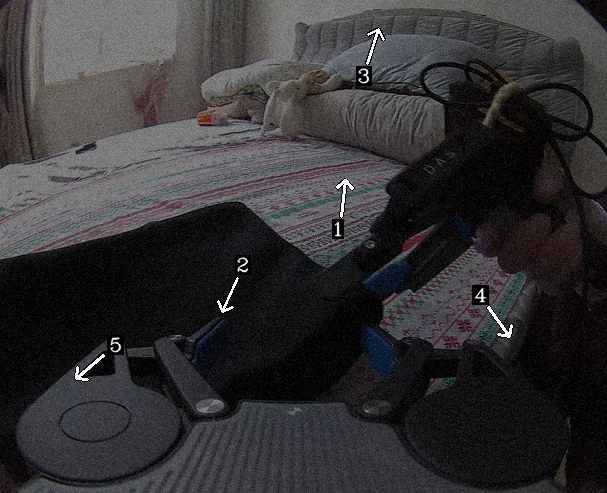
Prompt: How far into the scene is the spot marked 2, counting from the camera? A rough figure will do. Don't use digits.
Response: twenty-two centimetres

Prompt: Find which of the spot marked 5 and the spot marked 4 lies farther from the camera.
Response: the spot marked 4

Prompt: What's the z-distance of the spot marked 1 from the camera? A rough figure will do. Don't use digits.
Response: fifty-four centimetres

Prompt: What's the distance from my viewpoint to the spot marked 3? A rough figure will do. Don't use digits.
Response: one hundred four centimetres

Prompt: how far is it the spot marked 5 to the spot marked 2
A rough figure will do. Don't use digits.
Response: sixteen centimetres

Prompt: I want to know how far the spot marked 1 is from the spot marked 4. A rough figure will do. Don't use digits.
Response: forty-two centimetres

